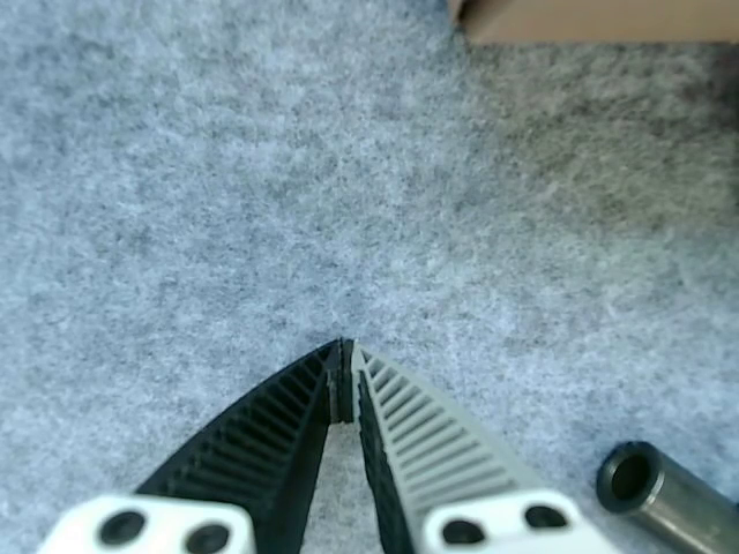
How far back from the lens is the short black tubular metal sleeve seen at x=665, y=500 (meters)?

0.103

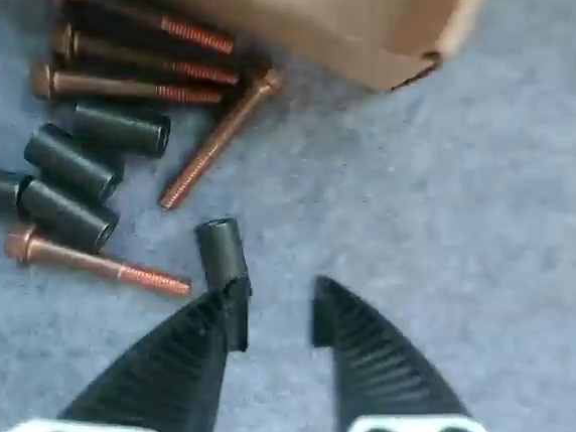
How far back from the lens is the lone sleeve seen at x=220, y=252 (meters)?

0.183

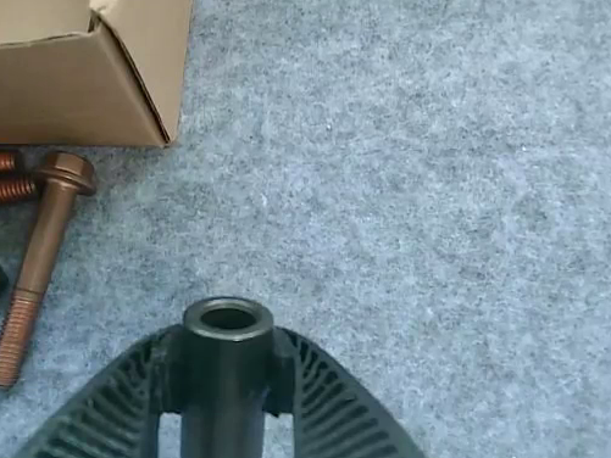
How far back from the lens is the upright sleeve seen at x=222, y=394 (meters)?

0.110

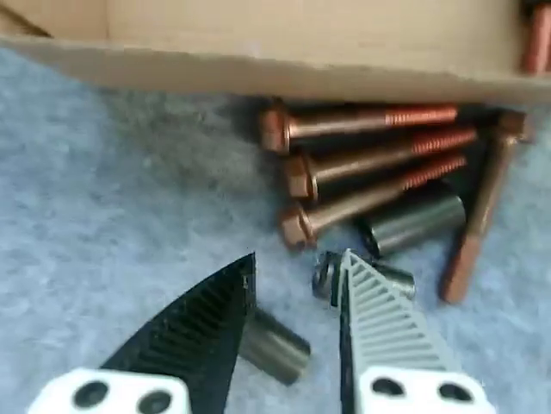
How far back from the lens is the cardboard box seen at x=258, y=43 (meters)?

0.131

